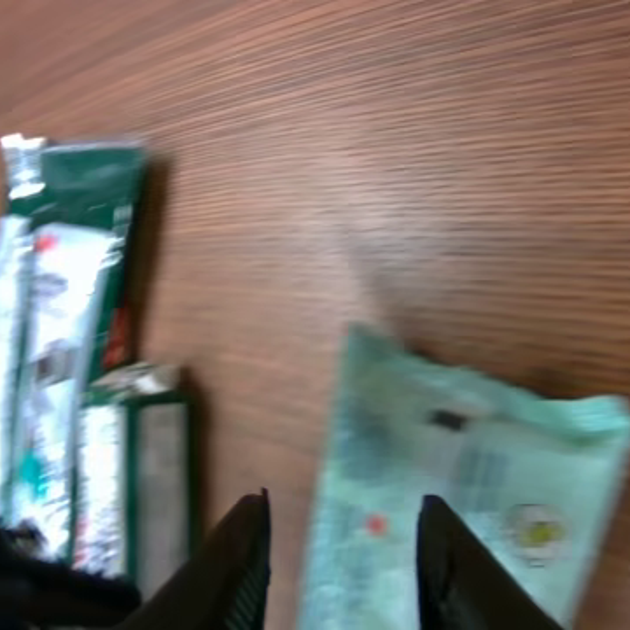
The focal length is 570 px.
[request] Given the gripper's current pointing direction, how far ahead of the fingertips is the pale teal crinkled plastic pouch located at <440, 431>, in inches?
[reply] 1.5
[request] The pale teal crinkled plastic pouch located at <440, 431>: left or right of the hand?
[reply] right
